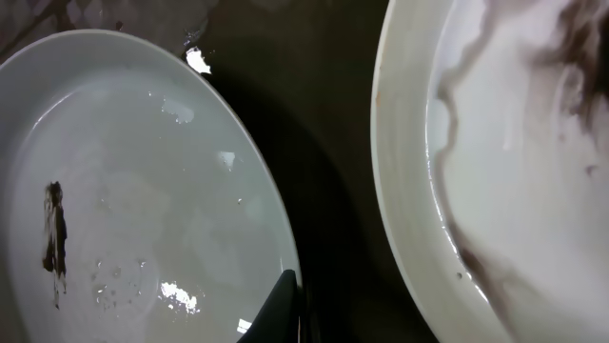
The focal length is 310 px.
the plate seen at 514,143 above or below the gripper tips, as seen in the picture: above
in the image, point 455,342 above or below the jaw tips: below
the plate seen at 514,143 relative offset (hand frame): right: 56 mm, up: 44 mm, forward: 5 mm
